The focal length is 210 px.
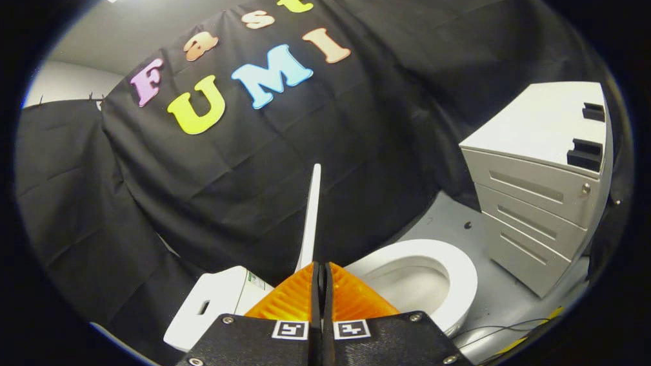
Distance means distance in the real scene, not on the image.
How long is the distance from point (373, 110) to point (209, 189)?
1.032 meters

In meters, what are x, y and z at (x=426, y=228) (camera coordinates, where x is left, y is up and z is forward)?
(-0.632, -0.331, 1.198)

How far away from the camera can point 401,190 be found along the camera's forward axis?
4.082ft

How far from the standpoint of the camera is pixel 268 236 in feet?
3.577

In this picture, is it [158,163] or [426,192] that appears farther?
[426,192]

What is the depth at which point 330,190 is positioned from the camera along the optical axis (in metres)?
1.129

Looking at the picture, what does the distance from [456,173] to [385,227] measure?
622 mm

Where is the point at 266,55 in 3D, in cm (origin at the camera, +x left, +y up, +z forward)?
(33.1, 82.2, 94.7)

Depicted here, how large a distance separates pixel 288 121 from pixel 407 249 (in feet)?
2.860

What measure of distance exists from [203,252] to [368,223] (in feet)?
3.254

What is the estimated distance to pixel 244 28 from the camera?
0.891 metres

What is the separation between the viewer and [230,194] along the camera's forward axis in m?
1.017

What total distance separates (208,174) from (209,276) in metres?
0.636

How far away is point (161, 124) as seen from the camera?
0.879 metres

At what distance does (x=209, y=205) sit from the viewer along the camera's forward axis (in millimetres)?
999

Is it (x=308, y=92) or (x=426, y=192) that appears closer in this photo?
(x=308, y=92)

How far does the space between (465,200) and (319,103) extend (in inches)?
45.04

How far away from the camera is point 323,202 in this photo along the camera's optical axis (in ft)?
3.702

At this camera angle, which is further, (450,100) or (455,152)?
(455,152)

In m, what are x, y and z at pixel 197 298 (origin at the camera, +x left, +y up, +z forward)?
(0.353, -0.374, 0.425)

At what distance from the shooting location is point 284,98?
1.010 meters
